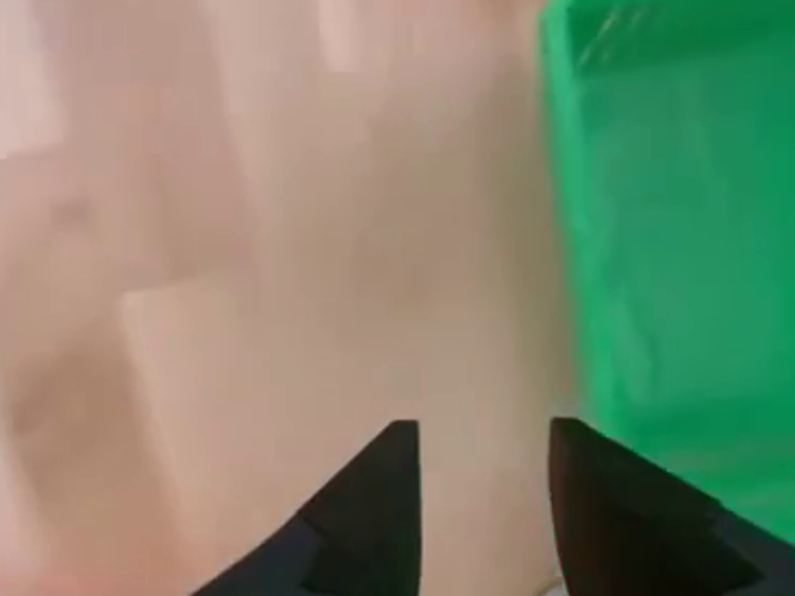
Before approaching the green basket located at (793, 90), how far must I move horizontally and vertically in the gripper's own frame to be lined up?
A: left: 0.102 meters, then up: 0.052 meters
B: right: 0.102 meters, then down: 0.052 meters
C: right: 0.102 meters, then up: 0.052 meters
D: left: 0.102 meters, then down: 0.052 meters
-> C
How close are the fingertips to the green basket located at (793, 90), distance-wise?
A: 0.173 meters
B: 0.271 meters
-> A
